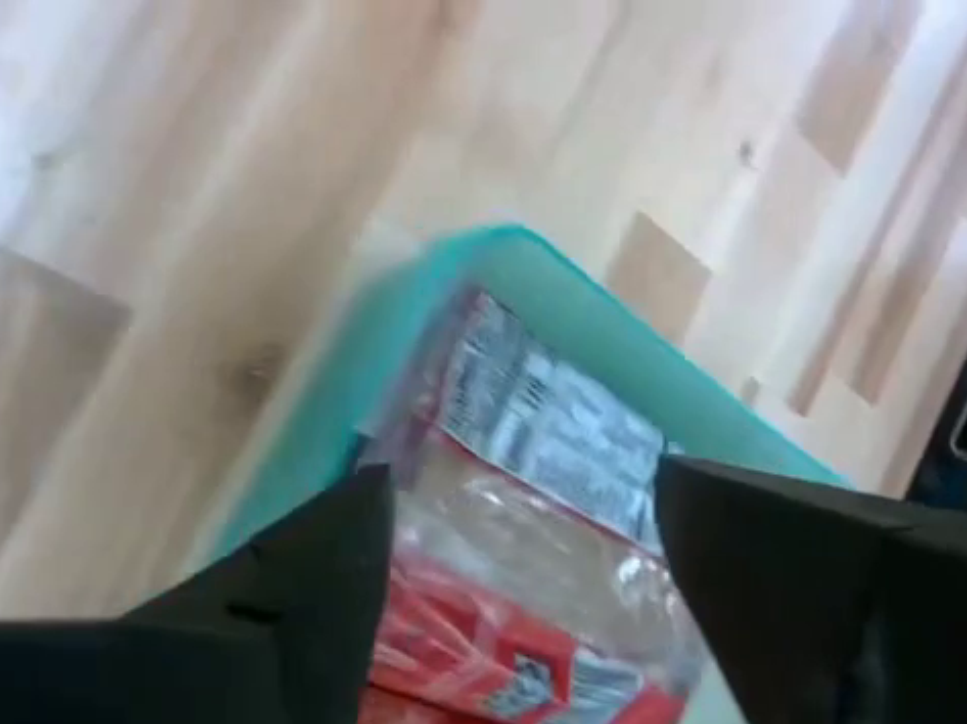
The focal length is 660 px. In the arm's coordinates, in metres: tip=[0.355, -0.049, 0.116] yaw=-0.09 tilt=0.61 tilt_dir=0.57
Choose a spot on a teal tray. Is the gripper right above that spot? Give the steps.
Teal tray: pixel (313, 463)
Where the gripper would land: (323, 438)
Gap right in the picture ≈ -0.003 m
Gap up in the picture ≈ -0.008 m
Picture right, in the arm's axes = (cos(yaw), sin(yaw)) = (cos(-0.09), sin(-0.09)) = (0.996, -0.090)
Picture up, in the arm's axes = (-sin(yaw), cos(yaw)) = (0.090, 0.996)
Move = gap right * picture right + gap up * picture up = -0.003 * (0.996, -0.090) + (-0.008) * (0.090, 0.996) = (-0.004, -0.008) m
Goal = tip + move = (0.355, -0.049) + (-0.004, -0.008) = (0.351, -0.057) m
Length of the move = sqrt((-0.004)^2 + (-0.008)^2) = 0.009 m
Lined up (within 0.02 m)? 0.009 < 0.02, so yes
